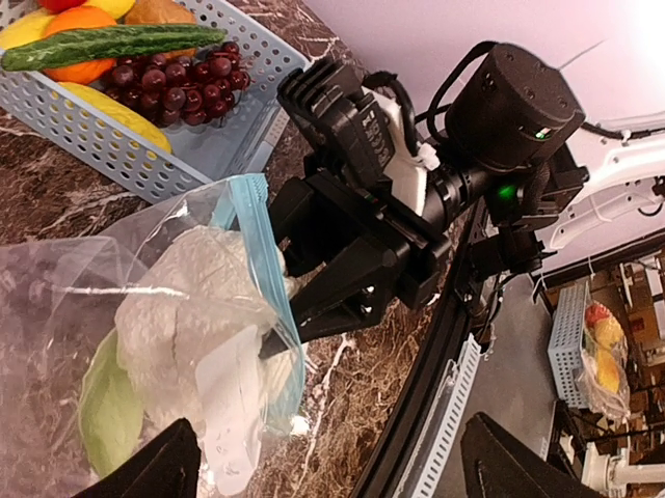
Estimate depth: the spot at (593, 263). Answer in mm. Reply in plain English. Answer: Measured from the camera, the spot at (593, 263) is 637 mm away.
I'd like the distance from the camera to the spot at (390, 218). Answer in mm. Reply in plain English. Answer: Relative to the camera, the spot at (390, 218) sits at a depth of 176 mm.
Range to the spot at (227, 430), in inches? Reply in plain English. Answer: The spot at (227, 430) is at a depth of 5.7 in.
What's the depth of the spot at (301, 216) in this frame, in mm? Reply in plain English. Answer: The spot at (301, 216) is at a depth of 192 mm.
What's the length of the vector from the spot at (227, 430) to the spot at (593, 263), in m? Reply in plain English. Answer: The segment joining the spot at (227, 430) and the spot at (593, 263) has a length of 0.814 m.
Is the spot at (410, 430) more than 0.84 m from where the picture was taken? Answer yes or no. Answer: No
